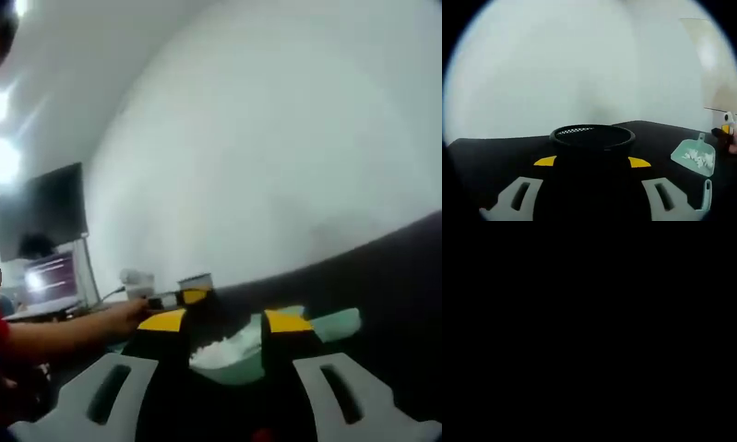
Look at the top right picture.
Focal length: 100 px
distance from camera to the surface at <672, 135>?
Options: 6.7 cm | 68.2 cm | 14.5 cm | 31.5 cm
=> 31.5 cm
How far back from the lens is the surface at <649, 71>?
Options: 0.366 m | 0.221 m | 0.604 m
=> 0.604 m
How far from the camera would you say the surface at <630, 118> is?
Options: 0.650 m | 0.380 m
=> 0.650 m
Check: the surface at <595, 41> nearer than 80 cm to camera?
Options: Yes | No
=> Yes
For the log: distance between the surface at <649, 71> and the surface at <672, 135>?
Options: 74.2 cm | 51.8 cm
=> 51.8 cm
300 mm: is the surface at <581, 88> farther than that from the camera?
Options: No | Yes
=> Yes
